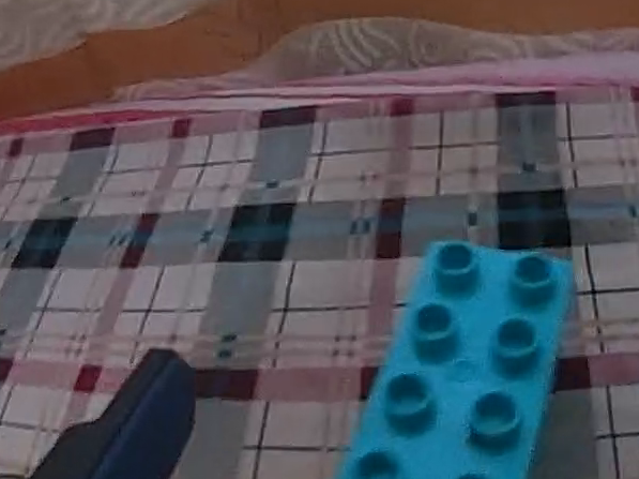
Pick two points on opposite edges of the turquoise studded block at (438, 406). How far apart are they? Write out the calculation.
Physical size ≈ 3.0 cm
Opposite edges: (371, 390), (540, 431)
Apparent size = √((540 − 371)² + (431 − 390)²) = 174 px
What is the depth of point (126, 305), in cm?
18.3
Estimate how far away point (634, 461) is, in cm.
13.5
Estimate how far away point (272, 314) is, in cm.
17.7
